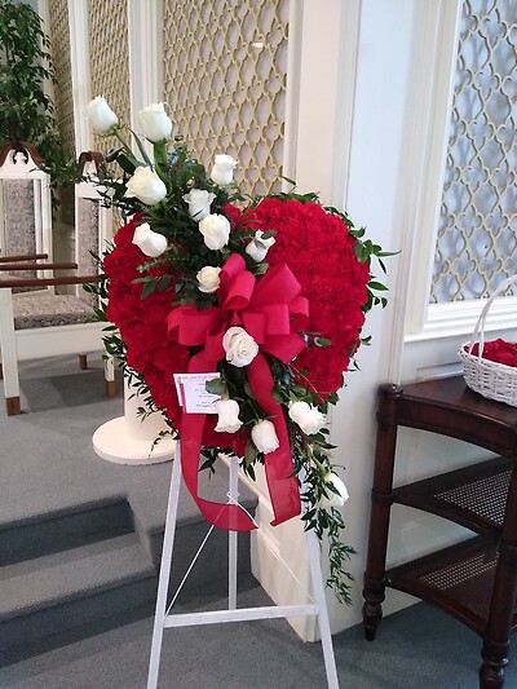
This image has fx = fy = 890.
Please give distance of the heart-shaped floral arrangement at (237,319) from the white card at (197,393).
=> Roughly 16 centimetres.
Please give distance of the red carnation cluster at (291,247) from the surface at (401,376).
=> Roughly 93 centimetres.
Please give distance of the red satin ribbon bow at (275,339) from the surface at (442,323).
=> Roughly 109 centimetres.
